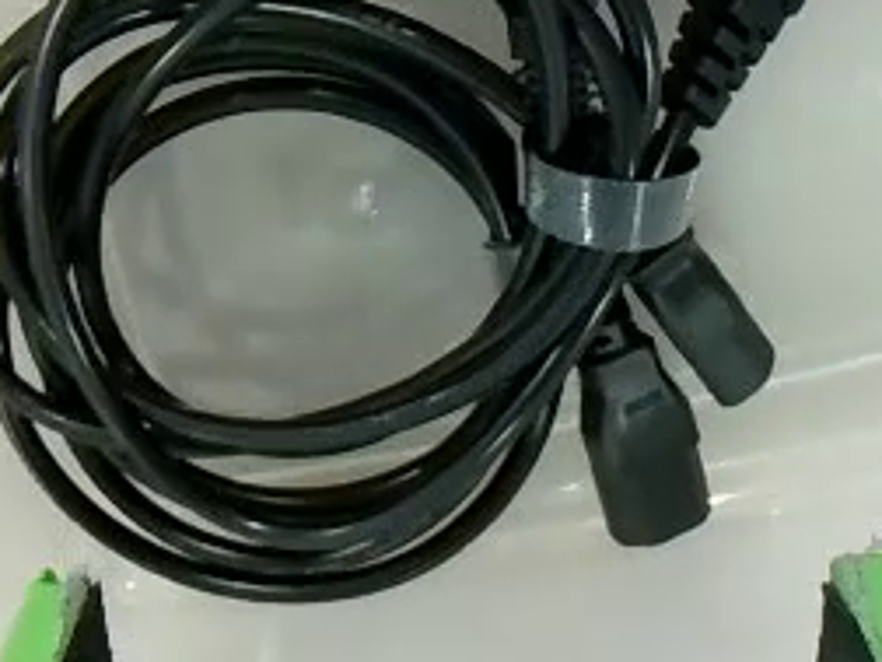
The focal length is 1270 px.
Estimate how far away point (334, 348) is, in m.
0.274
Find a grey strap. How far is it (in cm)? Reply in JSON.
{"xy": [586, 201], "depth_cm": 20.7}
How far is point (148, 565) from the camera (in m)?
0.265
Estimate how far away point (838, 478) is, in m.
0.280
